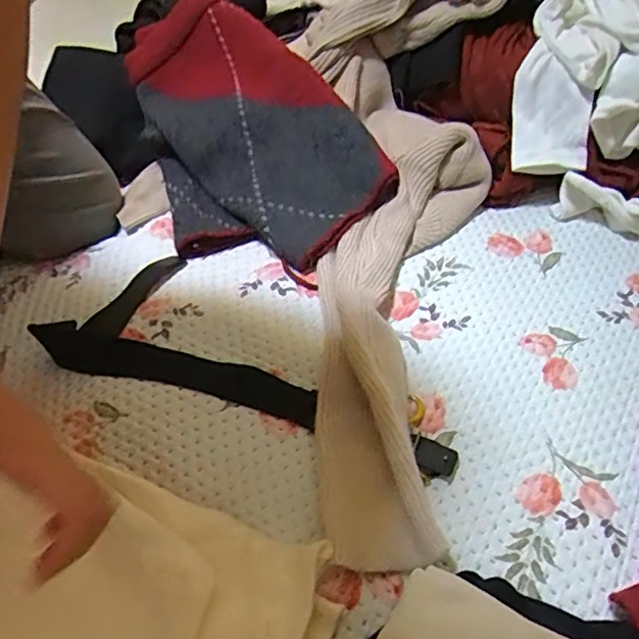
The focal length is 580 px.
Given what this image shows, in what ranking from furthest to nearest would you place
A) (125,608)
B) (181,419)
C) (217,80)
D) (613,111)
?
(217,80) → (613,111) → (181,419) → (125,608)

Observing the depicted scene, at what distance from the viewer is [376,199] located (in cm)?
65.0

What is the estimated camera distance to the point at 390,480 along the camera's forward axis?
17.14 inches

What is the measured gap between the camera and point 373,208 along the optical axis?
0.649m

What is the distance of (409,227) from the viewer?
25.61 inches

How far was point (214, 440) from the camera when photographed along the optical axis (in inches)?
19.42

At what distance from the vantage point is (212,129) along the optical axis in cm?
70.4

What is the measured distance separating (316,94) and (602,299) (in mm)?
406

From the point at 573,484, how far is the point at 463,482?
0.088m

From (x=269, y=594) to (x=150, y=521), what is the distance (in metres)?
0.100

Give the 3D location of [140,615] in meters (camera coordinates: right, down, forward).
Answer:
(-0.117, 0.192, 0.372)

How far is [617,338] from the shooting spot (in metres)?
0.546

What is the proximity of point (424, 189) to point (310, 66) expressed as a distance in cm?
21.6

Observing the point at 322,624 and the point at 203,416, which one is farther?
the point at 203,416

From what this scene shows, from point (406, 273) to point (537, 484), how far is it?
26.8 centimetres

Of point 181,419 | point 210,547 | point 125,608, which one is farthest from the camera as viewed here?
point 181,419

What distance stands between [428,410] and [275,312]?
18.8 cm

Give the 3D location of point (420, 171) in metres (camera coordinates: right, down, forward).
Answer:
(0.113, -0.164, 0.660)

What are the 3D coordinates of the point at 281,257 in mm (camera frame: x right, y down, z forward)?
(-40, -65, 638)

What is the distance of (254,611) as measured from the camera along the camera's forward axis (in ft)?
1.280

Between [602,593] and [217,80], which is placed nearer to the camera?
[602,593]

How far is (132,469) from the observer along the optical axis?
1.596 ft

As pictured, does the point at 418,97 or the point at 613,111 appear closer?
the point at 613,111
